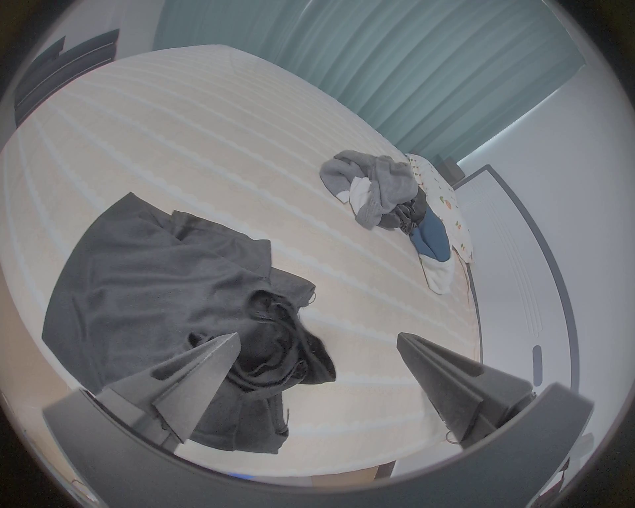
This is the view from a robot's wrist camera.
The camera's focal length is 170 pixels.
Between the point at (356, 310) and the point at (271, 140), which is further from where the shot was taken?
the point at (271, 140)
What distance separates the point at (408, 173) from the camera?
approximately 14.1 in
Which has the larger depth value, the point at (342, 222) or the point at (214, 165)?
the point at (342, 222)
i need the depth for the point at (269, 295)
approximately 7.8 in
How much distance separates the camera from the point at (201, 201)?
approximately 8.2 in
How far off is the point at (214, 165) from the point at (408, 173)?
approximately 16.1 in
